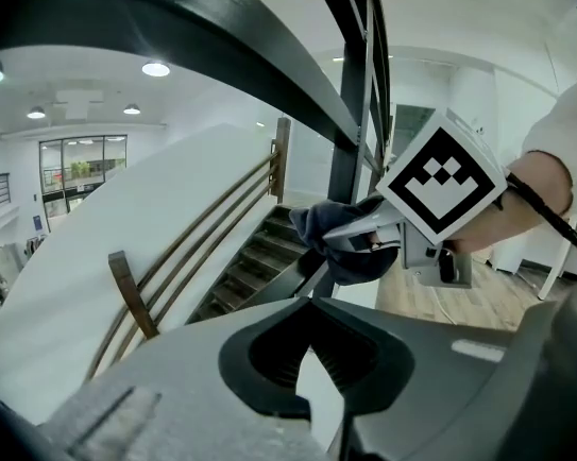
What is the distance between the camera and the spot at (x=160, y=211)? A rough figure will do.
1.2 m
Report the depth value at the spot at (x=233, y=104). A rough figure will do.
2.7 m
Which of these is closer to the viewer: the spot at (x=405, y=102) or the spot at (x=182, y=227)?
the spot at (x=182, y=227)
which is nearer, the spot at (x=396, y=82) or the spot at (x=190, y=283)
the spot at (x=190, y=283)
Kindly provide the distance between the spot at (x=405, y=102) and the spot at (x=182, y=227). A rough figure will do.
4.4 m
